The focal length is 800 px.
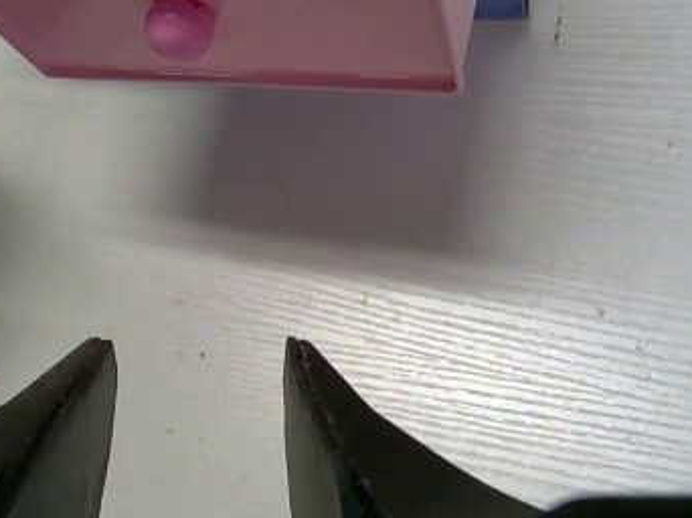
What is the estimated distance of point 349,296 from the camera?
305 millimetres

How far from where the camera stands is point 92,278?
0.337 metres

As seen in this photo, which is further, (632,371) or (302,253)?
(302,253)

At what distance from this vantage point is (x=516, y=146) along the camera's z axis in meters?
0.310

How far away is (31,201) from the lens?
1.180ft

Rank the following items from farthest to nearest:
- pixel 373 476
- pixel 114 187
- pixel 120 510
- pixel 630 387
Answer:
pixel 114 187, pixel 120 510, pixel 630 387, pixel 373 476

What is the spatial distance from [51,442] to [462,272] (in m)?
0.219

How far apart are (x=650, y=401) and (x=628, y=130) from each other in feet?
0.321

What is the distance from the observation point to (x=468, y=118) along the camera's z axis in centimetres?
31.9

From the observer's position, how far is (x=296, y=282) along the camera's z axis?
312 mm

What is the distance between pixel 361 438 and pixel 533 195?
219mm

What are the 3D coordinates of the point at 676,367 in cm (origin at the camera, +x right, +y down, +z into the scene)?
(10.5, 3.5, 27.0)

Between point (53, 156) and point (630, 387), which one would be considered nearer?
point (630, 387)

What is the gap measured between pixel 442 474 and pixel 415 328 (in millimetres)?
207

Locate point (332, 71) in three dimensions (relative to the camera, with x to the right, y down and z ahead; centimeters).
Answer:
(-0.4, -5.4, 23.2)

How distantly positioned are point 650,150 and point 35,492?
262mm

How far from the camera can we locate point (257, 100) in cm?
34.7

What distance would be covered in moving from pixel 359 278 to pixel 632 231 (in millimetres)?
96

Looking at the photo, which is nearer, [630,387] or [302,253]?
[630,387]

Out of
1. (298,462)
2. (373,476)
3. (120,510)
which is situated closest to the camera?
(373,476)

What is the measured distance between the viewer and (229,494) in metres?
0.288

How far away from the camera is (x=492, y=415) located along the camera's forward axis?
0.911 ft

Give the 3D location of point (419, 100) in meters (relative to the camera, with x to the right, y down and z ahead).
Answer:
(0.029, -0.064, 0.327)
